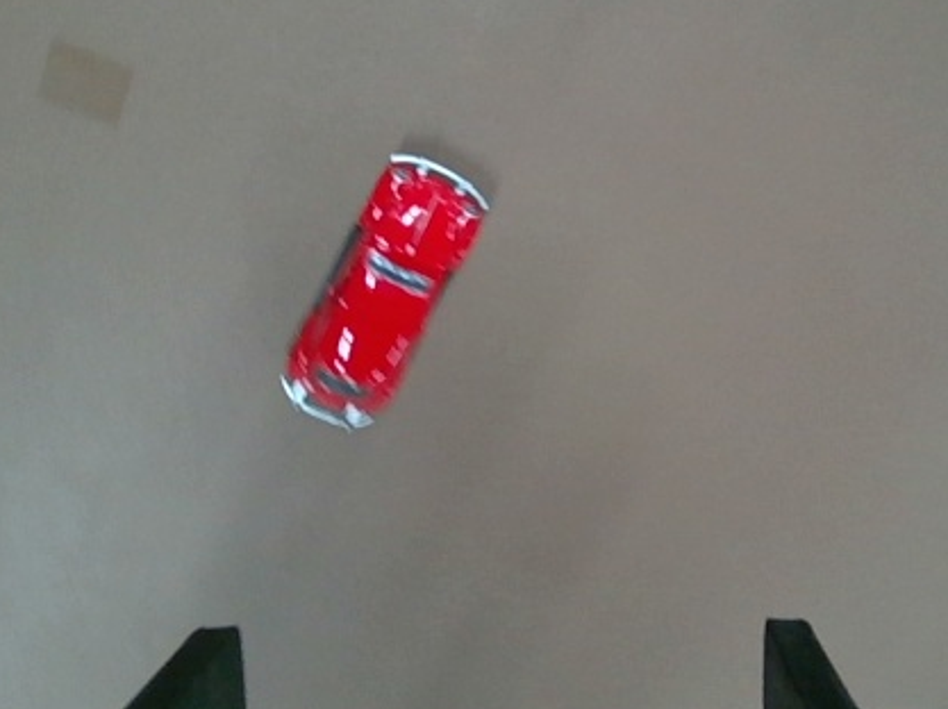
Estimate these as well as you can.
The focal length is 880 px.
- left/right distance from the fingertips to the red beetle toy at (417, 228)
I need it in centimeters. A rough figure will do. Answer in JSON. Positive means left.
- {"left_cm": 5}
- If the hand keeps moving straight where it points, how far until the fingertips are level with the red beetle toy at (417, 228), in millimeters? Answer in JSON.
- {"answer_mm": 189}
